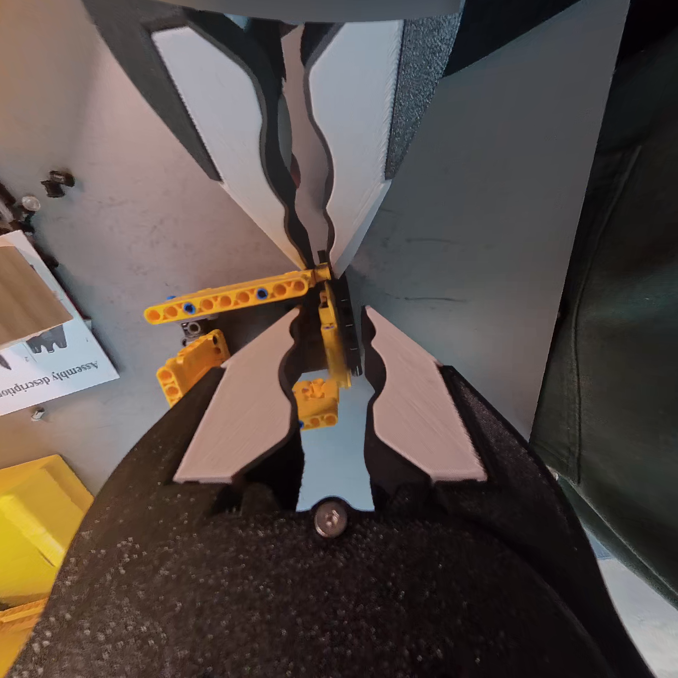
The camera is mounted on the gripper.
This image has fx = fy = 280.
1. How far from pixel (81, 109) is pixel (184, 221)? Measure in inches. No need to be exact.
approx 3 in
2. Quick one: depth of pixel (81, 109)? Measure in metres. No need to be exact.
Roughly 0.16 m from the viewpoint.
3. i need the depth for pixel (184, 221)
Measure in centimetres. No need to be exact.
Estimated at 18 cm.
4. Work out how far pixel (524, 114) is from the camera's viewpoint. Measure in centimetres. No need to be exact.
About 16 cm.
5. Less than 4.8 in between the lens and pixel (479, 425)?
Yes.
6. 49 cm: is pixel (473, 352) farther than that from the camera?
No.
